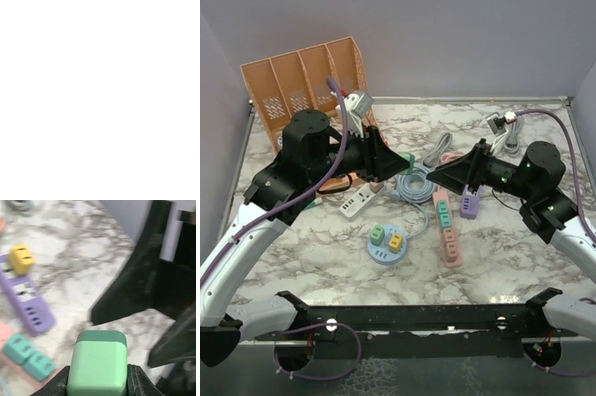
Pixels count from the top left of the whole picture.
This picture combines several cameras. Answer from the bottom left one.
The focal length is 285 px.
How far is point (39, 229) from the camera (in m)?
0.628
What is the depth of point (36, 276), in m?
0.580
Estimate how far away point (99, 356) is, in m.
0.130
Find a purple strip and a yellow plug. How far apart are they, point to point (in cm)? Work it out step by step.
Purple strip: pixel (24, 300), depth ≈ 51.2 cm
Yellow plug: pixel (21, 256), depth ≈ 48.9 cm
Gap in the image plane ≈ 7.3 cm
Depth gap = 51.2 - 48.9 = 2.3 cm
Straight-line distance = √(gap in the image plane² + depth gap²) = √(7.3² + 2.3²) = 7.7 cm
